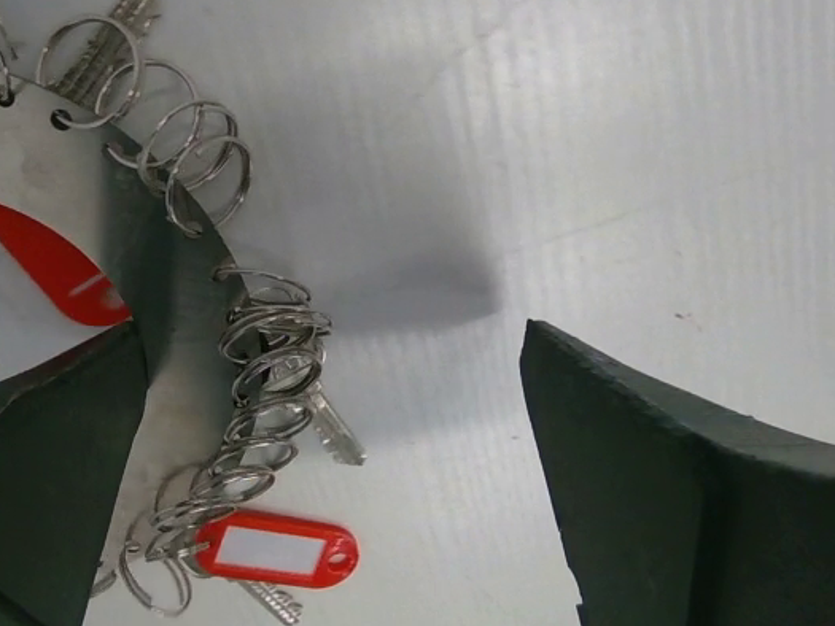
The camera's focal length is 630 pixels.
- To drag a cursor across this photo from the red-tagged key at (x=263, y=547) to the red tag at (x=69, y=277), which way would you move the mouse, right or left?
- Left.
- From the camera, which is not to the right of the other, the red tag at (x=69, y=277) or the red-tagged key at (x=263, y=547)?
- The red tag.
